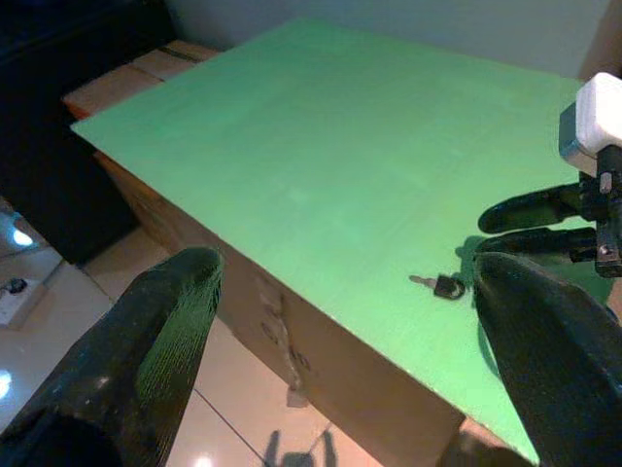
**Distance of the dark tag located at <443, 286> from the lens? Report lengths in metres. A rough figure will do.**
Approximately 0.31 m.

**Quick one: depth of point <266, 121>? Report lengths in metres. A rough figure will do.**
About 0.49 m from the camera.

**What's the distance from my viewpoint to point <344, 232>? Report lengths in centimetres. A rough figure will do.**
Roughly 36 cm from the viewpoint.

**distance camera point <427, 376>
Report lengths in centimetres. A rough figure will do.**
27 cm or so.

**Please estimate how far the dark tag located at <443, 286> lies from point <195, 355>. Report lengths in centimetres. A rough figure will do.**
It's about 26 cm.

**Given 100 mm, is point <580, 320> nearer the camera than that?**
Yes.

